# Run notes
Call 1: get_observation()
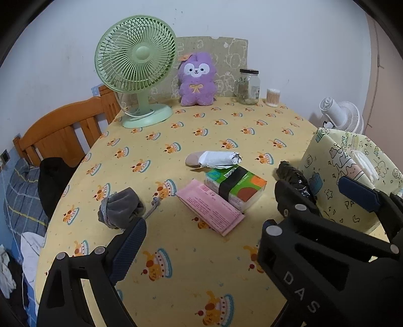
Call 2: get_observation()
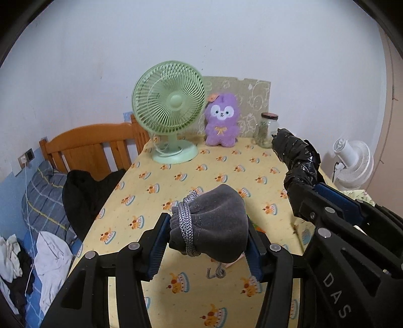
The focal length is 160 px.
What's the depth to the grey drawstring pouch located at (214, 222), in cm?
9.5
